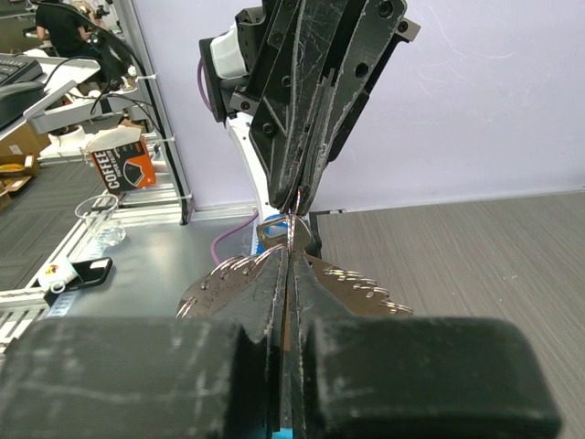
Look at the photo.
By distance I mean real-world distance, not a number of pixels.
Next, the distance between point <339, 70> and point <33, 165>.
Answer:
380.6 cm
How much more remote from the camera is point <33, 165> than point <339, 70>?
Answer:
297.3 cm
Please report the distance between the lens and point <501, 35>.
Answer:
68.7 cm
